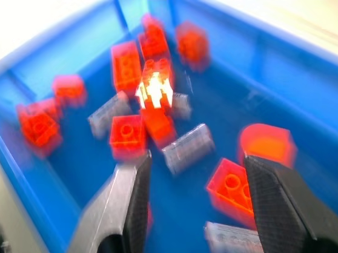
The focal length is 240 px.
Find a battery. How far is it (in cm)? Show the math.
Location: (187, 148)
Endpoints: (166, 163), (210, 134)
Apparent size = √((210 - 166)² + (163 - 134)²) = 53 px
True size ≈ 4.5 cm
Distance from the camera = focal length × true size / apparent size = 240 × 4.5 / 53 = 20.4 cm
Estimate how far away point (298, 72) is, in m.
0.170
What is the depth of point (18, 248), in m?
0.202
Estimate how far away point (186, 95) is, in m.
0.225
